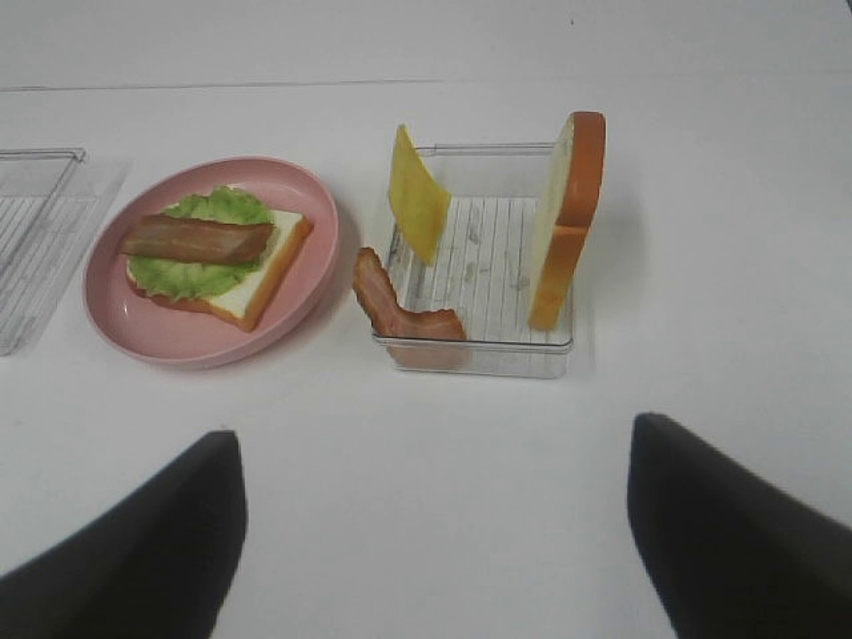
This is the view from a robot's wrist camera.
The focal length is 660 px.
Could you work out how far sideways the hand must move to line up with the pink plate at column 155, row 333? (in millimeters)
Around 200 millimeters left.
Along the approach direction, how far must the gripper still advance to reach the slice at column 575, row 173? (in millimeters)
Still 286 millimeters.
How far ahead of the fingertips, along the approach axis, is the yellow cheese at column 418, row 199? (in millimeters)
Roughly 418 millimeters.
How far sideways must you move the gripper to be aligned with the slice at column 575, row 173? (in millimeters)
Should be 93 millimeters right.
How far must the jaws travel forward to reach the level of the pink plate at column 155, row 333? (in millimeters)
370 millimeters in the pointing direction.
